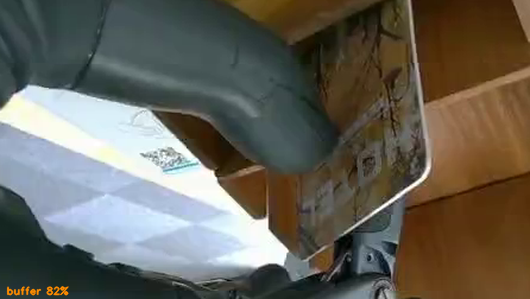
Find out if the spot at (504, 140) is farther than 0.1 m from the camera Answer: Yes
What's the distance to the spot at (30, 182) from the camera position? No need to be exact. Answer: 2.2 m
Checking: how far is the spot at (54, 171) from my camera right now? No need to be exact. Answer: 2.1 m
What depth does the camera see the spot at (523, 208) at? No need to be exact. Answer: 0.2 m
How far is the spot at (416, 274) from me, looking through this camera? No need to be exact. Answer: 0.2 m
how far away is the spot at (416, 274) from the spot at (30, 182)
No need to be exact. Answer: 2.2 m
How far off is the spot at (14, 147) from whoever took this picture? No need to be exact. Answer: 2.0 m
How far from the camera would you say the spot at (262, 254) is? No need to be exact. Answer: 3.1 m
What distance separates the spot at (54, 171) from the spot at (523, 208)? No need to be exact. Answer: 2.1 m
